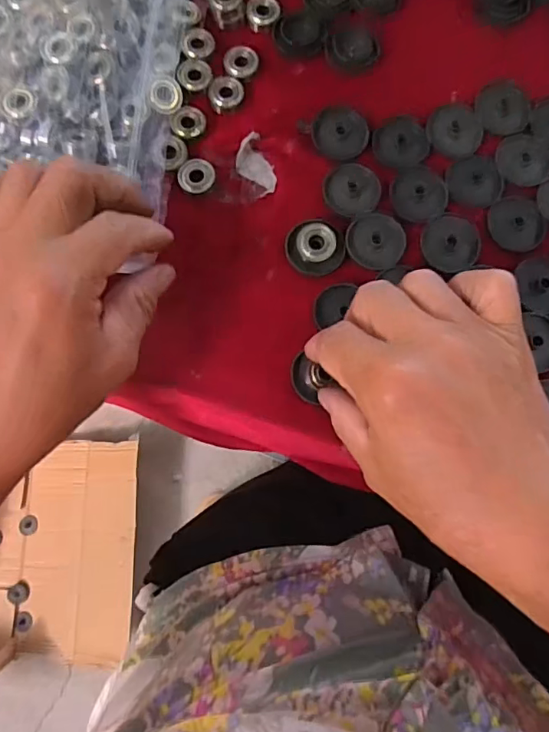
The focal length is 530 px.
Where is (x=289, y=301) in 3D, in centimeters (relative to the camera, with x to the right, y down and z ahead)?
(0.8, -3.5, 29.0)

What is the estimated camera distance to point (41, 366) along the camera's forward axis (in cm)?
21.1

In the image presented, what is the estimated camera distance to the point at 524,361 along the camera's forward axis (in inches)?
8.53

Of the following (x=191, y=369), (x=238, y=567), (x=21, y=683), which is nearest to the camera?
(x=191, y=369)

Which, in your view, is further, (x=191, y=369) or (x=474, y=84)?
(x=474, y=84)

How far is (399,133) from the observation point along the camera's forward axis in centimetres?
31.2

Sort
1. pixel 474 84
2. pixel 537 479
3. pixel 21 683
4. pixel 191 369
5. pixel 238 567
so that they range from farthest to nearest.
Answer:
pixel 21 683
pixel 238 567
pixel 474 84
pixel 191 369
pixel 537 479

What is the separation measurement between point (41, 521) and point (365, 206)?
832 millimetres

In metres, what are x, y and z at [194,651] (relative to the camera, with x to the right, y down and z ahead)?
(-0.049, 0.174, 0.322)

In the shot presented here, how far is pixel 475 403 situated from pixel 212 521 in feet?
0.927

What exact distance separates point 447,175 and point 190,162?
0.493ft

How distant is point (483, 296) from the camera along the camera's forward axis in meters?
0.225

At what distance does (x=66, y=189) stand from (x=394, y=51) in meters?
0.229

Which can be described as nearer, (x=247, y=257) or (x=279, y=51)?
(x=247, y=257)

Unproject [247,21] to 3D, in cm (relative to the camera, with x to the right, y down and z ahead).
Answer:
(-1.7, -21.7, 33.3)

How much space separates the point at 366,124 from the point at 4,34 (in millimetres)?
217

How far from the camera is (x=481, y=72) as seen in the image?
1.075ft

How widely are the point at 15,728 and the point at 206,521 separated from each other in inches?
28.69

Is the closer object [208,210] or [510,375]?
[510,375]

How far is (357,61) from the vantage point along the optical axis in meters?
0.325

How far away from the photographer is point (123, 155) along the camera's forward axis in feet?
0.950

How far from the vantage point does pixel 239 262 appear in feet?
0.977

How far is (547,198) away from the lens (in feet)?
1.008
